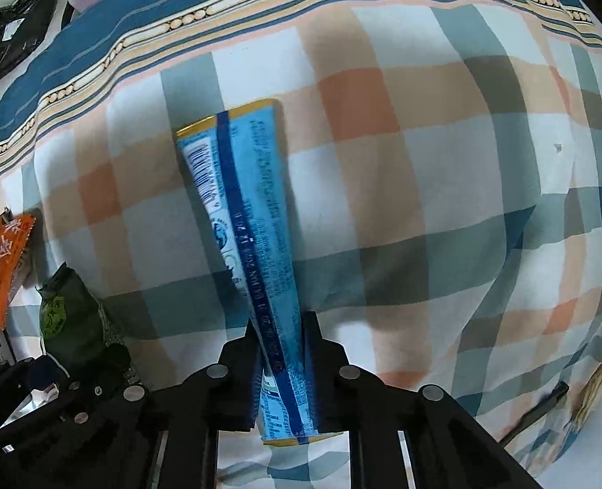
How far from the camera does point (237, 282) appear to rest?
0.321 feet

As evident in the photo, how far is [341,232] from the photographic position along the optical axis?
10.4 centimetres

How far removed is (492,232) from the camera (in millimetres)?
95

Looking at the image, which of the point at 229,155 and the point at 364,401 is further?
the point at 229,155

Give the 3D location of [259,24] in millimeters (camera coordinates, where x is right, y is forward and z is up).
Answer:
(-17, 94, 101)

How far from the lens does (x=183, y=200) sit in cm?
10.9

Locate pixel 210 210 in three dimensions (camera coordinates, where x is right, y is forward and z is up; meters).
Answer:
(-0.033, 0.096, 0.013)

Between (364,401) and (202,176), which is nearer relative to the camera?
(364,401)

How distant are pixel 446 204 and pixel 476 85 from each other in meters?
0.06

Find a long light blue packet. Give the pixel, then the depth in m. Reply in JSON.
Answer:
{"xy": [239, 196], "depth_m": 0.095}

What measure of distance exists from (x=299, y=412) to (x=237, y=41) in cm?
17.0

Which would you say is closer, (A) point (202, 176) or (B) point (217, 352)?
(A) point (202, 176)

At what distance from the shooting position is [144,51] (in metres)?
0.10

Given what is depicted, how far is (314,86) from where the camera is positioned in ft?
0.32

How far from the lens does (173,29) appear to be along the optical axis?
0.313 feet

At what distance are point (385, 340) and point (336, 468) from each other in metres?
0.11

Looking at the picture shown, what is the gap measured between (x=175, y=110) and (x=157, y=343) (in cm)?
11.4

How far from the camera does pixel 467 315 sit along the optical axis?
0.343 feet

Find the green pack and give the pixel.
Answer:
[71, 315]
